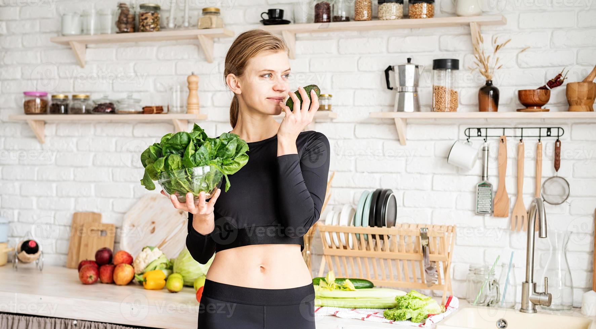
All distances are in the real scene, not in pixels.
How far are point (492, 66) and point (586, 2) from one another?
43 cm

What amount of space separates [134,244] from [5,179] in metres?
0.89

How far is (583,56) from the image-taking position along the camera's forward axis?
7.55 ft

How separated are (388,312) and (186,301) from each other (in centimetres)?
80

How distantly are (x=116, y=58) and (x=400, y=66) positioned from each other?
4.87ft

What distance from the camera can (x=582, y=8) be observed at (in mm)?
2303

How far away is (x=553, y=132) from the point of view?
7.69 ft

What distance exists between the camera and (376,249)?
94.1 inches

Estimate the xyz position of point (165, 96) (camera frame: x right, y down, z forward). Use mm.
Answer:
(-666, -343, 2887)

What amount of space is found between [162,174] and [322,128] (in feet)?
4.54

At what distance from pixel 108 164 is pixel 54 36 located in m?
0.76

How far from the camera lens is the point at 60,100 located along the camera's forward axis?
292 cm

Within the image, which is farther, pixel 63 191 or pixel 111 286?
pixel 63 191

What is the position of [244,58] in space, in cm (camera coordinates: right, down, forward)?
(-15, -29, 157)

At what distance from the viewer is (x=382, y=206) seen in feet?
7.65

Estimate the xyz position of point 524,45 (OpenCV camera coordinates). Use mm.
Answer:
(940, -494, 2371)

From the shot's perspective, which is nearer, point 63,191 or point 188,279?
point 188,279

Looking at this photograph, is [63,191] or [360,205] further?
[63,191]

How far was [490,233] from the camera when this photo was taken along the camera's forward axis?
2424mm

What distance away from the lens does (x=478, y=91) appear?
2.42 m

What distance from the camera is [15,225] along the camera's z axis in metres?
3.12
